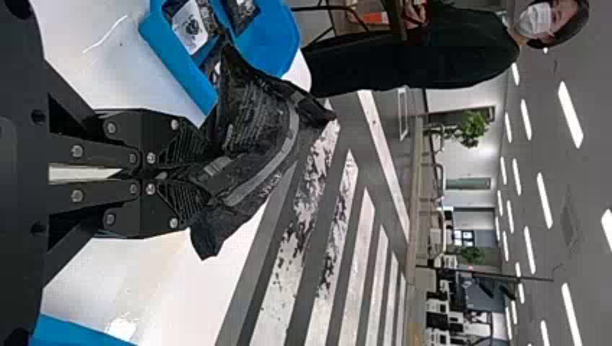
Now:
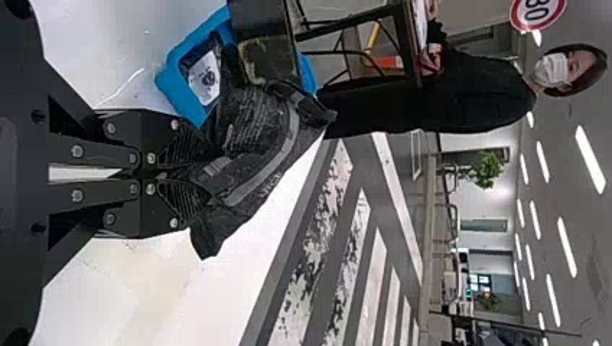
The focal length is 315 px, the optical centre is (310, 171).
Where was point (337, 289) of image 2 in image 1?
[327, 246]
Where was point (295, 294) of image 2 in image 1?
[287, 252]
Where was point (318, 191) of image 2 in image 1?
[306, 152]
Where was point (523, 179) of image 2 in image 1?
[507, 137]
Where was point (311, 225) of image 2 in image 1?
[300, 186]
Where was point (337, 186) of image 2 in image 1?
[324, 148]
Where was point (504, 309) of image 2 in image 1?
[485, 261]
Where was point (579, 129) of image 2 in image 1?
[562, 84]
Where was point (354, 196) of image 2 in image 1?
[342, 158]
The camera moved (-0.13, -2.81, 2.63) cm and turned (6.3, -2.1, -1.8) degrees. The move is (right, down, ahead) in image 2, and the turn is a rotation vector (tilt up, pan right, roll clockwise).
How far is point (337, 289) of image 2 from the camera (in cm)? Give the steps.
Same point in image 1: (327, 246)
Lens distortion: small
With the camera's turn undone = (327, 246) rotated by (-6.3, 2.1, 1.8) degrees = (336, 285)
Disparity in y = 285 - 289 = -4 px, too small to triangulate
Depth by eye ~ 275.7 cm
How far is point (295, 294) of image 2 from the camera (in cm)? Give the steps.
Same point in image 1: (287, 252)
Lens distortion: small
With the camera's turn undone = (287, 252) rotated by (-6.3, 2.1, 1.8) degrees = (295, 289)
Disparity in y = 289 - 294 = -5 px, too small to triangulate
Depth by eye ~ 213.3 cm
